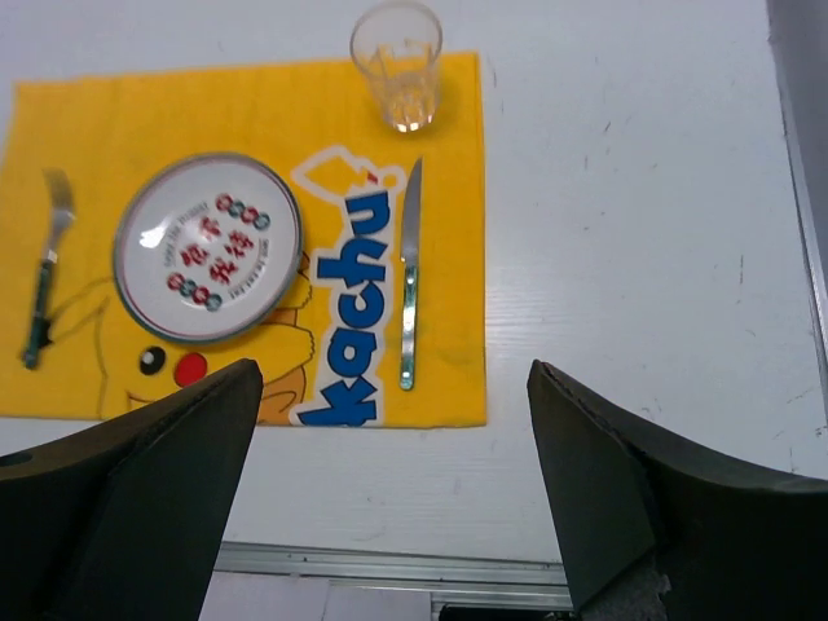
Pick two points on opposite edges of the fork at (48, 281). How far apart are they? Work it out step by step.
True size ≈ 20.0 cm
Endpoints: (41, 348), (62, 171)
Apparent size = √((62 - 41)² + (348 - 171)²) = 178 px
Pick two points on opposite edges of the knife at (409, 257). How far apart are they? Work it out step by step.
True size ≈ 22.3 cm
Endpoints: (404, 388), (413, 167)
Apparent size = √((413 - 404)² + (388 - 167)²) = 221 px
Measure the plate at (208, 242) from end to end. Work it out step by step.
True size ≈ 19.8 cm
Endpoints: (207, 154), (207, 342)
Apparent size = 342 - 154 = 188 px
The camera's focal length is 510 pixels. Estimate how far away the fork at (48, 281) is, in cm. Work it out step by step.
Depth = focal length · true size / apparent size = 510 · 20.0 / 178 = 57.3 cm
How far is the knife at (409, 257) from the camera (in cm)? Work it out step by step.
Depth = focal length · true size / apparent size = 510 · 22.3 / 221 = 51.5 cm
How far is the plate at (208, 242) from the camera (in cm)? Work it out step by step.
Depth = focal length · true size / apparent size = 510 · 19.8 / 188 = 53.7 cm
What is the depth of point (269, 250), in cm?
50.9
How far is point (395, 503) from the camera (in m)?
0.45
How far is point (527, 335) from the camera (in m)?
0.47
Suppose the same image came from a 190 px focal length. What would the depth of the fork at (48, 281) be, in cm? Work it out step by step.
Depth = focal length · true size / apparent size = 190 · 20.0 / 178 = 21.3 cm
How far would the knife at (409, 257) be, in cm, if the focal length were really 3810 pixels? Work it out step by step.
Depth = focal length · true size / apparent size = 3810 · 22.3 / 221 = 384.4 cm
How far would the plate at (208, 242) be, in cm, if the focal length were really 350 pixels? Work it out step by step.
Depth = focal length · true size / apparent size = 350 · 19.8 / 188 = 36.9 cm
